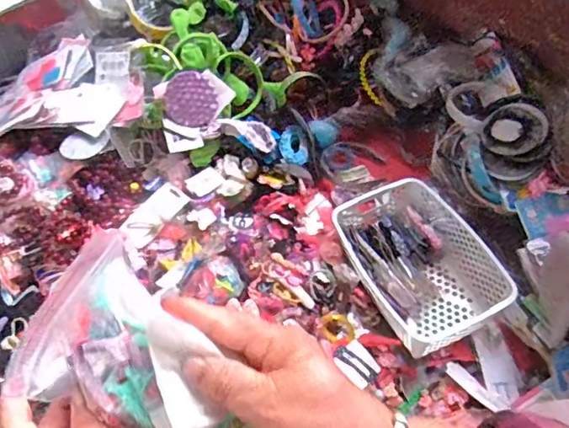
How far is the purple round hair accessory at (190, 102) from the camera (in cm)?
94.4
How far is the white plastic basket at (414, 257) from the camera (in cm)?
89.7
